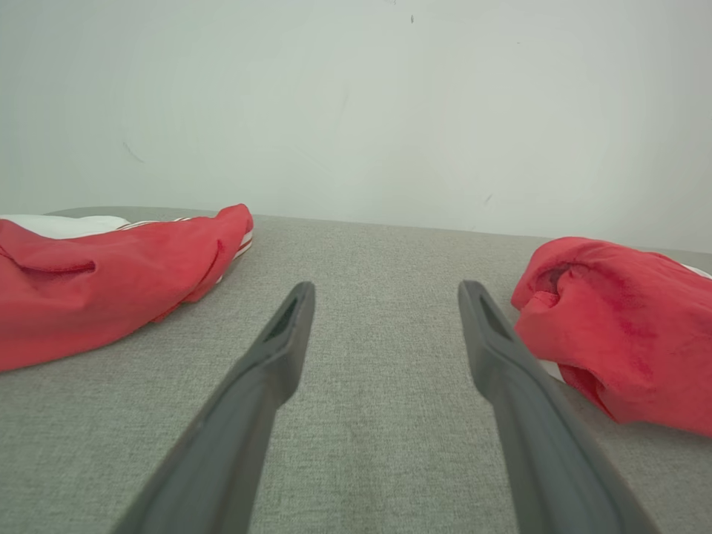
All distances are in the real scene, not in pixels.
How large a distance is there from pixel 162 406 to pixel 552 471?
0.19 m

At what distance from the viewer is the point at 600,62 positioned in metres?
0.50

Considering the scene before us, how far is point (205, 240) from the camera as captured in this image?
26.8cm

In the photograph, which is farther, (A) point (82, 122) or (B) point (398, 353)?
(A) point (82, 122)

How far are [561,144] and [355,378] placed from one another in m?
0.55

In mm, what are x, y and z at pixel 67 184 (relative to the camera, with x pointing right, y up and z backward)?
(-425, 122, -546)

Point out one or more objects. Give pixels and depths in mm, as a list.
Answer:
- garment (671,348): 184 mm

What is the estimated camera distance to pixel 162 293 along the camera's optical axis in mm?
219

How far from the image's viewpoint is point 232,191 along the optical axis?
56.6 cm

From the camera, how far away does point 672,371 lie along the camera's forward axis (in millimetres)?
183

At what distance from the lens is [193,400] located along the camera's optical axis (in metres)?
0.20

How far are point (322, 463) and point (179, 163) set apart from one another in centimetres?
50.3

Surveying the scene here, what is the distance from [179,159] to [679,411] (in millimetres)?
606

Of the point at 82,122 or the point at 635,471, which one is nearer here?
the point at 635,471

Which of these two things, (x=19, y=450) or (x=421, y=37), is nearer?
(x=19, y=450)

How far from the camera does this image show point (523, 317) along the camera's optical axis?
22.9 cm

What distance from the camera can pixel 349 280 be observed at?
299mm

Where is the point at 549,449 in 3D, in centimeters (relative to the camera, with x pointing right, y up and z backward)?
(3.1, -3.0, -5.7)
